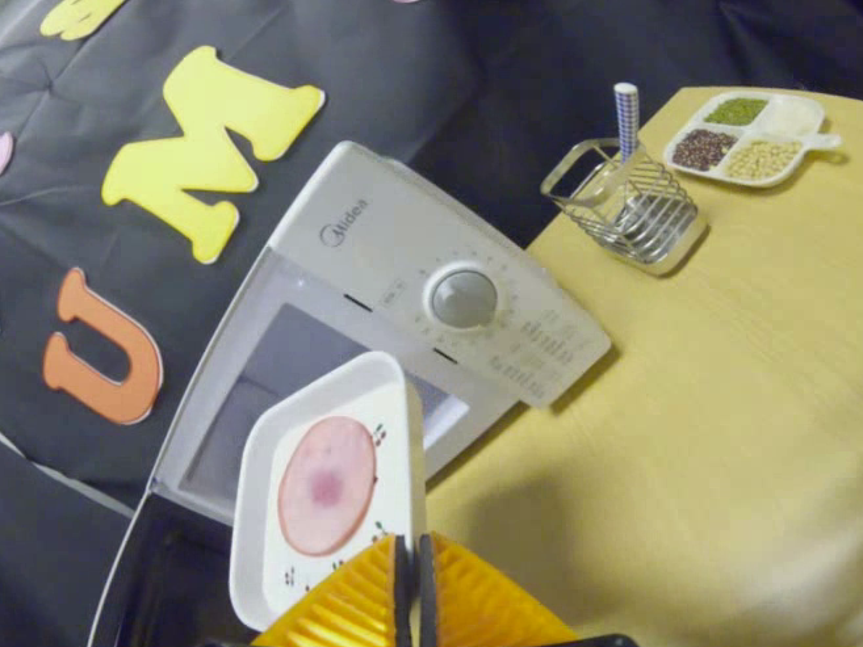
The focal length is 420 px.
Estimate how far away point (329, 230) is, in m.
0.209
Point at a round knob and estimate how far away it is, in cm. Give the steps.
Location: (466, 298)
Edges: (430, 299), (497, 299)
Span in pixels = 497 − 430 = 67 px
Actual span ≈ 4.0 cm
Distance from the camera = focal length × actual span / span in pixels = 420 × 4.0 / 67 = 25.1 cm
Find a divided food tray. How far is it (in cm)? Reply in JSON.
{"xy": [706, 150], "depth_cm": 24.2}
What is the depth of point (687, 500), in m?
0.172
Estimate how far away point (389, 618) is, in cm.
9.0
